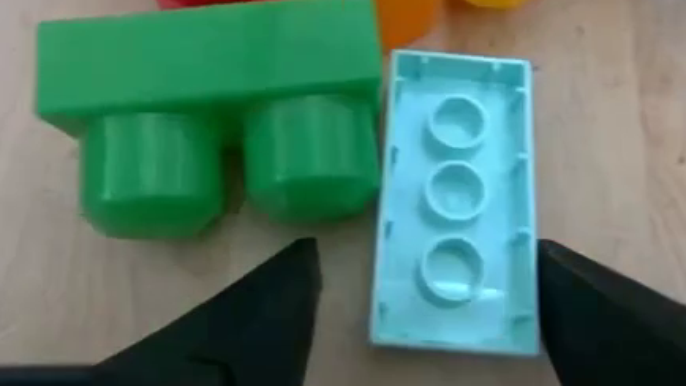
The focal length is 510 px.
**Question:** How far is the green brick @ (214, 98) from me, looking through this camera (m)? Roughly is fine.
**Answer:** 0.09 m from the camera.

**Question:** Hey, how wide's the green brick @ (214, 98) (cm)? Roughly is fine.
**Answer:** Approximately 4 cm.

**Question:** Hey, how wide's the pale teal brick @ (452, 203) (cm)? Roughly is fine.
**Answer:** Looks like 3 cm.

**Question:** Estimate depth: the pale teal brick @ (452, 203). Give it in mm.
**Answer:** The depth is 104 mm.

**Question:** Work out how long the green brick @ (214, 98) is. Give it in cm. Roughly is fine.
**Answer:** 6 cm.

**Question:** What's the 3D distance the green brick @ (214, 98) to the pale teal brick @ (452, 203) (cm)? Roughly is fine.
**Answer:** I'd say 5 cm.

